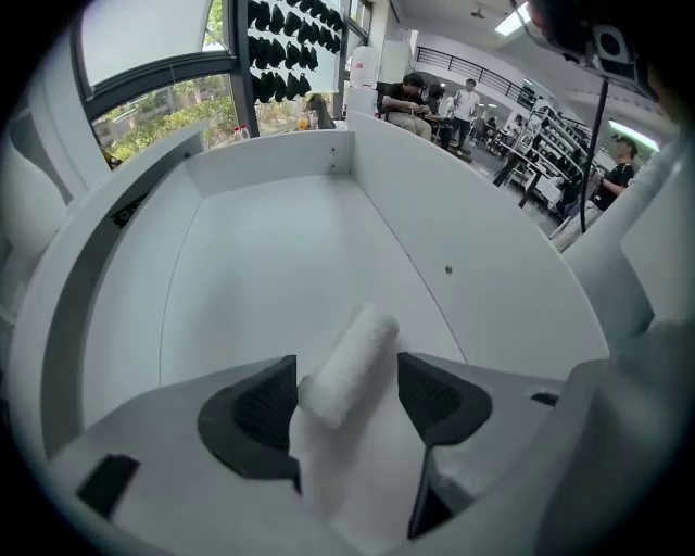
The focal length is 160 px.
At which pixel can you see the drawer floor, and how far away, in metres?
(272, 272), 0.158 metres

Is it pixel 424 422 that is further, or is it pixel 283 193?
pixel 283 193

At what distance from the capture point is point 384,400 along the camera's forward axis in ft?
0.352

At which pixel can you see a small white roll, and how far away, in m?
(353, 353), 0.105 m

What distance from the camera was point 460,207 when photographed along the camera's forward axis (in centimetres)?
10.4

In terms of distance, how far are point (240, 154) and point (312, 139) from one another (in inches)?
4.71

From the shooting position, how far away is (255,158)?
8.39 inches

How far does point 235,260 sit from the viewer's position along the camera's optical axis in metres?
0.161

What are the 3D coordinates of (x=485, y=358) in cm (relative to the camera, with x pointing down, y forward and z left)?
(6.4, 10.1, -10.9)

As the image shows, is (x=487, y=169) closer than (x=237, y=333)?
No

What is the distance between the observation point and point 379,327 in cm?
11.6

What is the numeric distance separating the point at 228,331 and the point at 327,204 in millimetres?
199

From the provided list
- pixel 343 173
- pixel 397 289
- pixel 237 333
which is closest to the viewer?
pixel 237 333

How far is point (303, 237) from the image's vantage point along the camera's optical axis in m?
0.186

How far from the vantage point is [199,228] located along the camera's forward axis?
0.185 meters

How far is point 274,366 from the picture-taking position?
2.76 inches

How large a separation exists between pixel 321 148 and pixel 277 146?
0.074 metres

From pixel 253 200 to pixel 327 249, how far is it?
0.524 ft

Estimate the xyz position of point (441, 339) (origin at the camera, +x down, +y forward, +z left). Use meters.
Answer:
(0.056, 0.134, -0.085)
